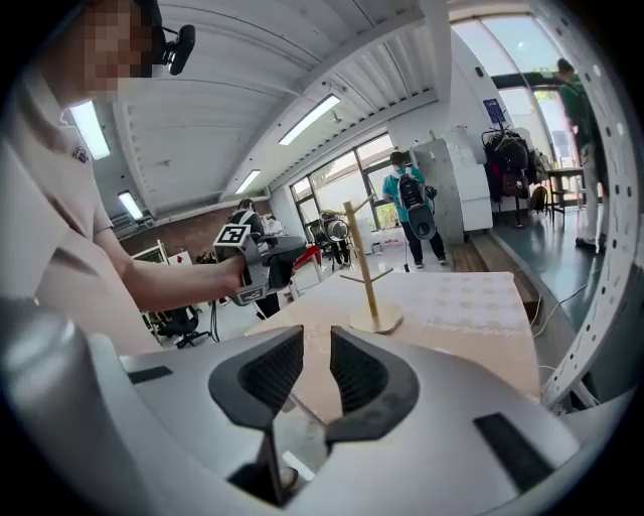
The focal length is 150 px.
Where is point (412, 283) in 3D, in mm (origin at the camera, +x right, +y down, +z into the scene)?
(346, 110, 522)

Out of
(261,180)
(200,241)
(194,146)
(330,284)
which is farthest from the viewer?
(261,180)

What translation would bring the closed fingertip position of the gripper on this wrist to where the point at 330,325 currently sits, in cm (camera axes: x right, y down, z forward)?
(3.8, 17.1, 35.4)

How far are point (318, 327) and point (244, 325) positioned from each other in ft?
7.452

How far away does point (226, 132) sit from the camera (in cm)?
190.5

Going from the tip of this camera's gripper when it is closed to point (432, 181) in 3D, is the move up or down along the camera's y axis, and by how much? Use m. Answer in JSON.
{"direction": "up", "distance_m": 1.323}

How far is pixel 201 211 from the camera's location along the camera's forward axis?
4.029 metres

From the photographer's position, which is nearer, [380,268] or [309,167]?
[380,268]

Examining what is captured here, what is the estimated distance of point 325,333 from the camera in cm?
43.0

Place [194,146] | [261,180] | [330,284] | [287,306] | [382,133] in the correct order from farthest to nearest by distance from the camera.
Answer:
[261,180] > [382,133] > [194,146] > [330,284] > [287,306]

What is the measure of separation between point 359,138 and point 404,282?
382.8 cm

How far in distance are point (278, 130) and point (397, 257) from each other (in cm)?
340.9

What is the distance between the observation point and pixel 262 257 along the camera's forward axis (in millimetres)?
296

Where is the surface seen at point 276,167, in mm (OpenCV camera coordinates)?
(-1346, -2635, 4161)

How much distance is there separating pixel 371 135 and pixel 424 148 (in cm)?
145.6

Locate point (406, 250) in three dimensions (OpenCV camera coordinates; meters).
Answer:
(1.740, -0.088, 2.871)

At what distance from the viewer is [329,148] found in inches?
137.39

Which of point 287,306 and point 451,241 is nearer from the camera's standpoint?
point 287,306

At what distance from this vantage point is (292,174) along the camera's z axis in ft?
15.086

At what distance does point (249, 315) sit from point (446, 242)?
3820 mm

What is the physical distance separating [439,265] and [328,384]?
2.450 m

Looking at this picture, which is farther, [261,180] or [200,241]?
[261,180]

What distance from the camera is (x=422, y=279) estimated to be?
0.519 m

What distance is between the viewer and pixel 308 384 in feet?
0.898

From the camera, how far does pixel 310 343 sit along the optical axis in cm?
40.6

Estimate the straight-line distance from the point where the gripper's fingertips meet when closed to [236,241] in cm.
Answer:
24.7

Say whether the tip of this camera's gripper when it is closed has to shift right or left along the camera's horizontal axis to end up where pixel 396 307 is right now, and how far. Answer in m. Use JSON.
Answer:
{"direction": "right", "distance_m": 0.237}
